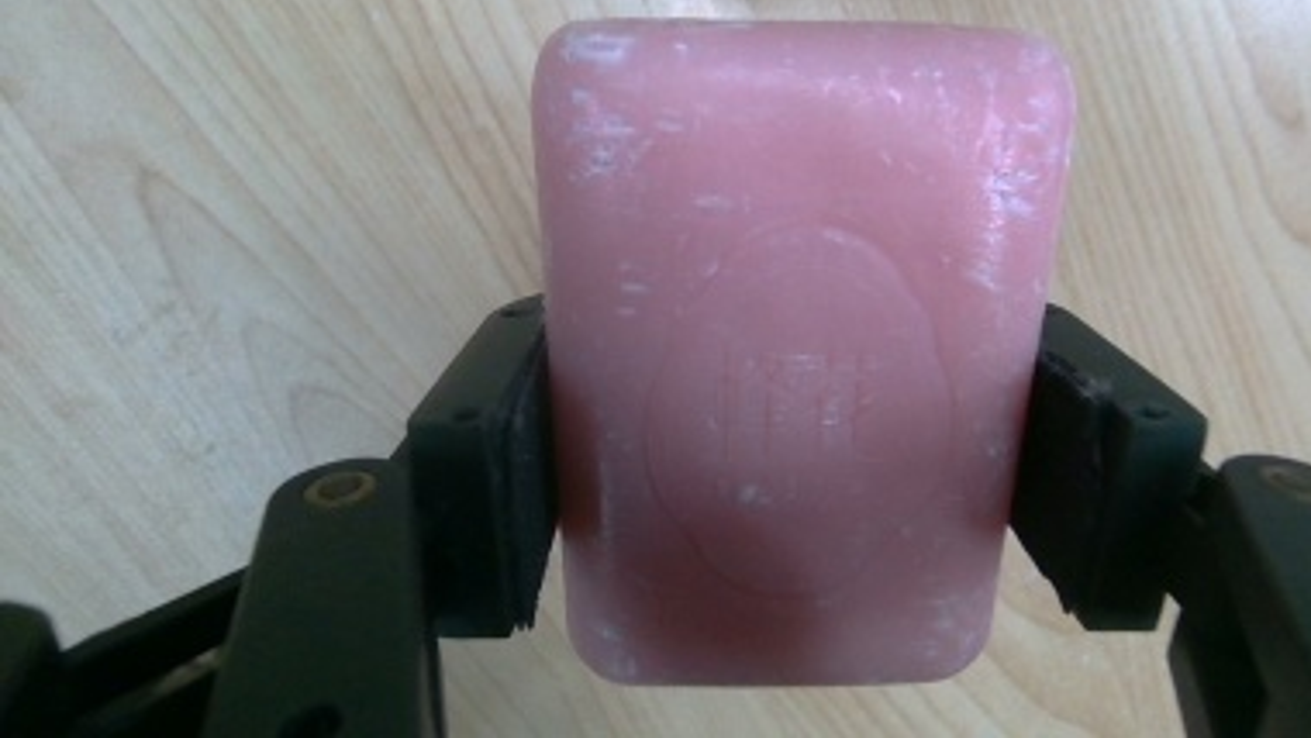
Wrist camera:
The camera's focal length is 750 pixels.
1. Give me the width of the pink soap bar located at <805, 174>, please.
4.4 cm
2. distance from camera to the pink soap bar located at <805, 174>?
6.0 cm
